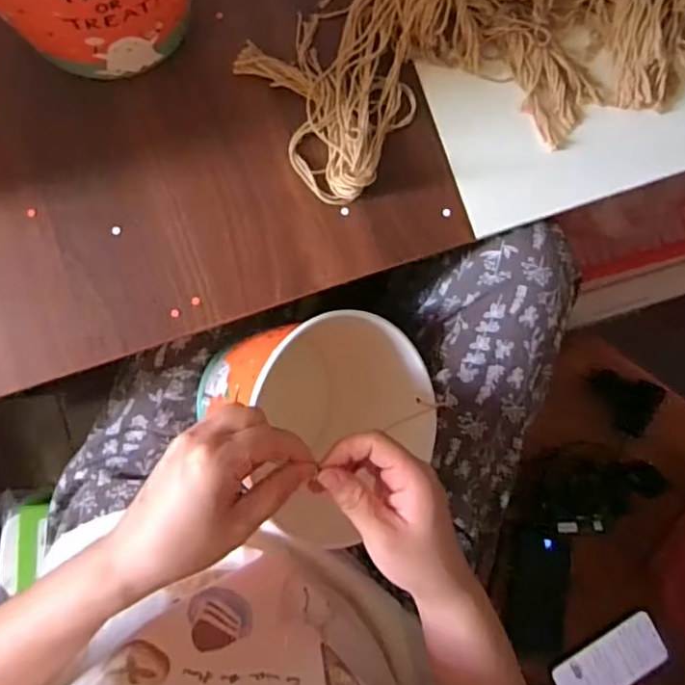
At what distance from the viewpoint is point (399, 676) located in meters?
0.450

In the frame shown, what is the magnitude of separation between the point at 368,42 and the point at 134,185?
0.666ft

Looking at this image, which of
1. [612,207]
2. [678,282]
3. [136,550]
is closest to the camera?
[136,550]

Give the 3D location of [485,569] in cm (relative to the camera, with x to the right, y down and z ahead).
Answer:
(12.4, 19.6, 53.3)

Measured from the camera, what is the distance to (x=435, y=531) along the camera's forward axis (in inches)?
13.76

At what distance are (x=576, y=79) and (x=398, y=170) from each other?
0.519 ft

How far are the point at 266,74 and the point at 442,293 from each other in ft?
0.723

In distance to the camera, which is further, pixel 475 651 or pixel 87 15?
pixel 475 651

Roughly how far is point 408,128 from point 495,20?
0.107 meters

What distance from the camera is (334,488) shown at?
0.351 m

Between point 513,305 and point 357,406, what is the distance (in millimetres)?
181

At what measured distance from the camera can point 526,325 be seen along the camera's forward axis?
45.2cm

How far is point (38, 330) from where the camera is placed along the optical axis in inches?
16.09

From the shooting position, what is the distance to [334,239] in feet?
1.416

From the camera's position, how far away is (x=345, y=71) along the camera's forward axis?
421mm

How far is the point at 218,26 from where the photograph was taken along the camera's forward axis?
1.391ft

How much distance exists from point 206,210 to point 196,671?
0.958ft

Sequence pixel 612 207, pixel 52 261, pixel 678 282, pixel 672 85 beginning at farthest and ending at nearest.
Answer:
pixel 678 282
pixel 612 207
pixel 672 85
pixel 52 261

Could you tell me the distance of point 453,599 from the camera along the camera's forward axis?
353 mm

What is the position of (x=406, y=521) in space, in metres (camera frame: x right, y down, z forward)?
(0.036, 0.101, 0.348)

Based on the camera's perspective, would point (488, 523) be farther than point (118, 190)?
Yes

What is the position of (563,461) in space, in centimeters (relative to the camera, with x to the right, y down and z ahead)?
(28.6, 15.1, 78.2)
